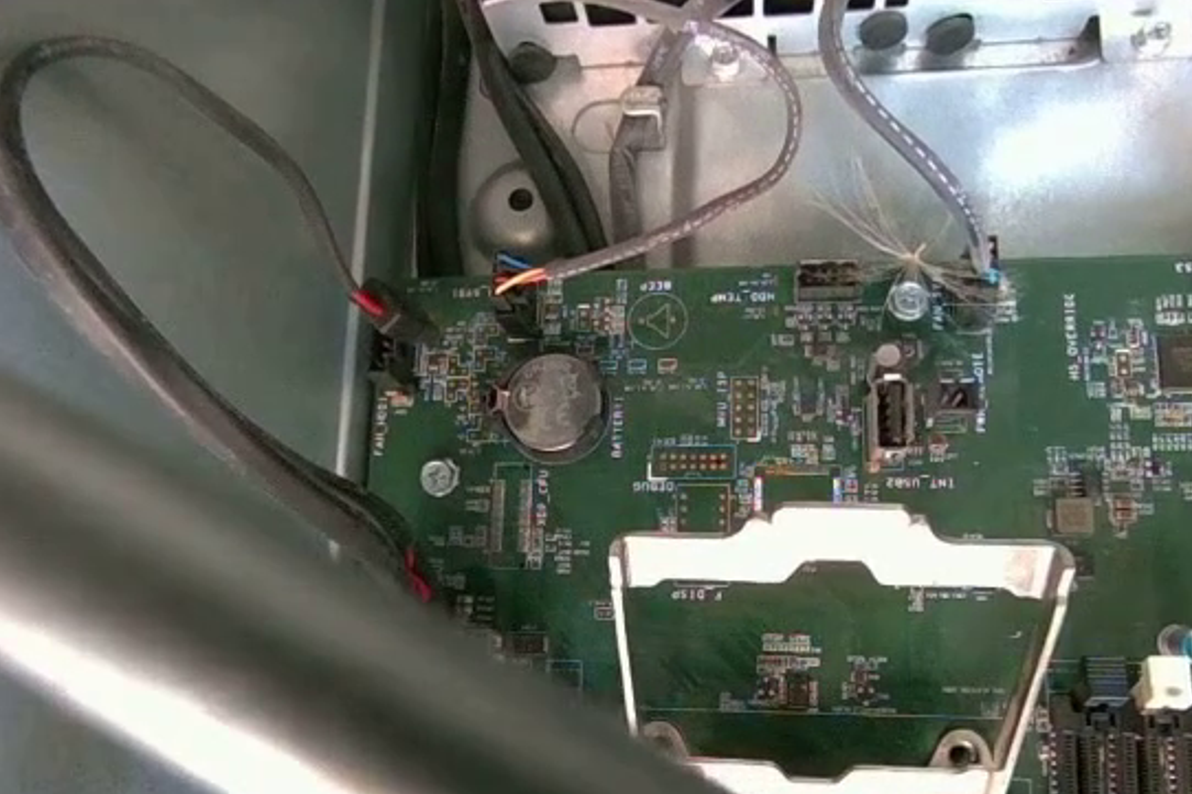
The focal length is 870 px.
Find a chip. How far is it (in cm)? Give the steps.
Pixel: (1190, 366)
Opposite edges: (1189, 333), (1189, 390)
Size in pixels = 390 − 333 = 57 px
Physical size ≈ 1.1 cm
Distance from the camera = focal length × physical size ÷ size in pixels = 870 × 1.1 ÷ 57 = 16.8 cm
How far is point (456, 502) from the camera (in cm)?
17.7
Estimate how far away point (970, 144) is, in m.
0.191
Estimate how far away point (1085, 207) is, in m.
0.187
